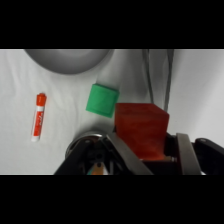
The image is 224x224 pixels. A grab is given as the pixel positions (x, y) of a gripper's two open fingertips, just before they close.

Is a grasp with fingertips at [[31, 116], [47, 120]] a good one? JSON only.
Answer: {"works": true}

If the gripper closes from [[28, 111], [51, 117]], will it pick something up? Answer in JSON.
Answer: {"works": true}

